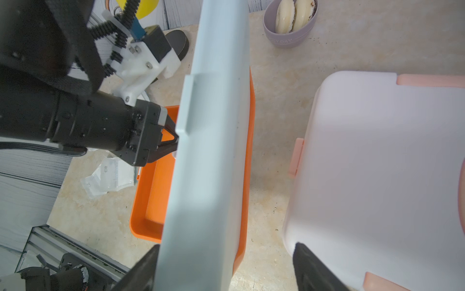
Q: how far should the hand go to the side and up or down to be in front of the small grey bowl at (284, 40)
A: Move 4.7 inches right and 5.3 inches up.
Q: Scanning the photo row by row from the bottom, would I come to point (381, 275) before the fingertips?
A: Yes.
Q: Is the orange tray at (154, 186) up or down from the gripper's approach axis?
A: It's down.
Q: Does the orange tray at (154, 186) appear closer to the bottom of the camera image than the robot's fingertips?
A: No.
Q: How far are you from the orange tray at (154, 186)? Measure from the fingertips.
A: The orange tray at (154, 186) is 10.4 inches away.
